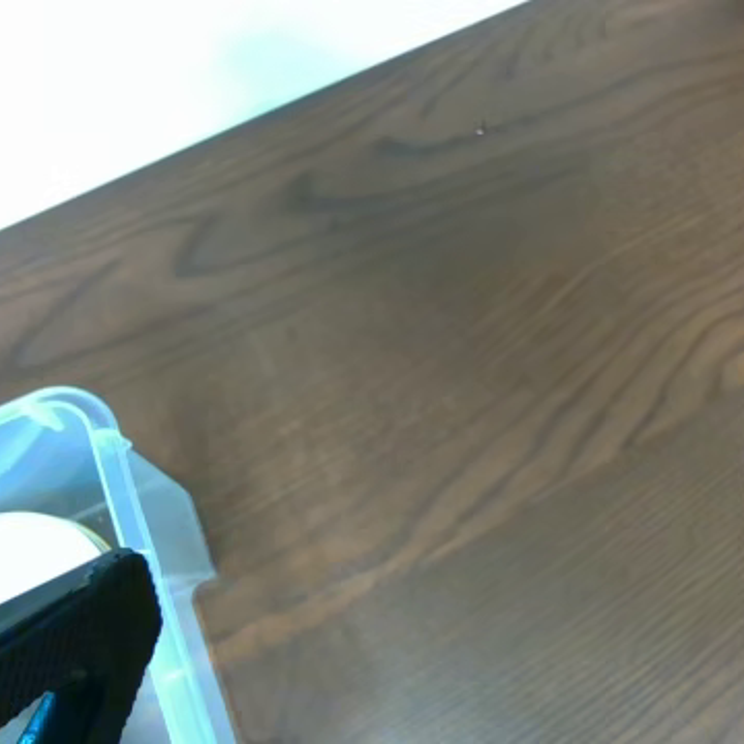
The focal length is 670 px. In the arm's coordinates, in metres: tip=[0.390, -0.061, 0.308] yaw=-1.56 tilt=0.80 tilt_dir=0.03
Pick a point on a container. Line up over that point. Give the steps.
Container: pixel (40, 457)
Where the gripper would land: (482, 625)
Offset right in the image ≈ -0.214 m
Offset up in the image ≈ 0.074 m
Image right, in the arm's axes = (cos(yaw), sin(yaw)) = (cos(-1.56), sin(-1.56)) = (0.011, -1.000)
Image up, in the arm's axes = (-sin(yaw), cos(yaw)) = (1.000, 0.011)
Move = offset right × image right + offset up × image up = -0.214 × (0.011, -1.000) + 0.074 × (1.000, 0.011) = (0.072, 0.215) m
Target = tip + move = (0.390, -0.061) + (0.072, 0.215) = (0.462, 0.154) m
Distance to move = √(0.072² + 0.215²) = 0.227 m
Lined up to begin with (within 0.02 m)? 0.227 ≥ 0.02, so no
